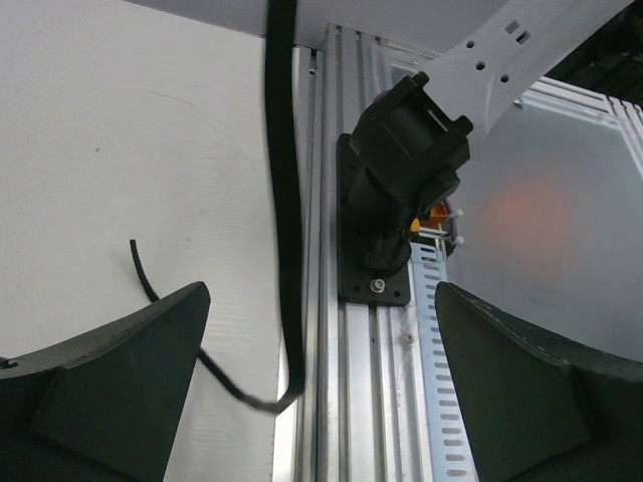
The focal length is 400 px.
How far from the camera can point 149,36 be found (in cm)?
43.8

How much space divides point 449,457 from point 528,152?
0.41 m

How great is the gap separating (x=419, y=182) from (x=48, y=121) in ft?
1.10

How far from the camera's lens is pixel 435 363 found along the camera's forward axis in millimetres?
354

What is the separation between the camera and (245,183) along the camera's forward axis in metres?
0.39

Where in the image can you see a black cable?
[284,201]

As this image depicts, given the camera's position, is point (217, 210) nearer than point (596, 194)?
Yes

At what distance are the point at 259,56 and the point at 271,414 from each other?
400 millimetres

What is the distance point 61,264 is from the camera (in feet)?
0.99

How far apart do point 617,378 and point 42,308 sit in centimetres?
33.7

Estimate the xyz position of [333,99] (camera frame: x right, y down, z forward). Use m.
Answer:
(0.011, -0.179, 0.478)

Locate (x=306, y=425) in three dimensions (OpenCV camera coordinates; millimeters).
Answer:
(-13, 137, 302)

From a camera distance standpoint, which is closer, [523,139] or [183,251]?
[183,251]

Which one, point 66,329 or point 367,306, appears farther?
point 367,306

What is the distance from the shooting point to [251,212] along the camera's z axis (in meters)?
0.37

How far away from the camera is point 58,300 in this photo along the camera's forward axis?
290 mm

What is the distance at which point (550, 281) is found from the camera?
0.44m

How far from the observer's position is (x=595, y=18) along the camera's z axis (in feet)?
0.82
